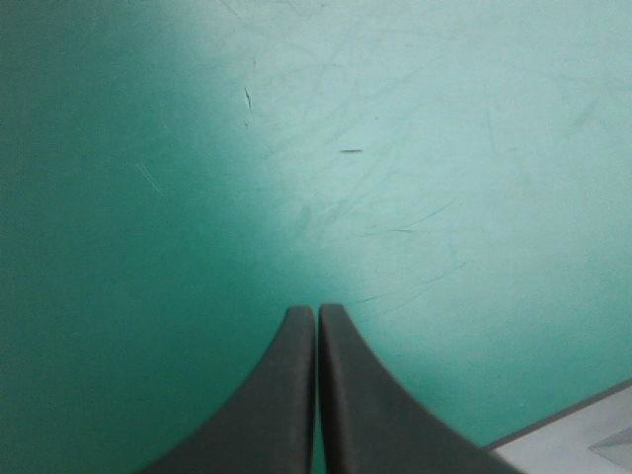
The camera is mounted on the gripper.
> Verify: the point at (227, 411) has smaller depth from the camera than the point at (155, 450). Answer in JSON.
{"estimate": true}
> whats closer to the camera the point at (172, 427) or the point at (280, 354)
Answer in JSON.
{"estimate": "point at (280, 354)"}
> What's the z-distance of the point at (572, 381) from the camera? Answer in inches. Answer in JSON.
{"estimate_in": 7.5}
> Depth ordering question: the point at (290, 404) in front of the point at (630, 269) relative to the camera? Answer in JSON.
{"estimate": true}
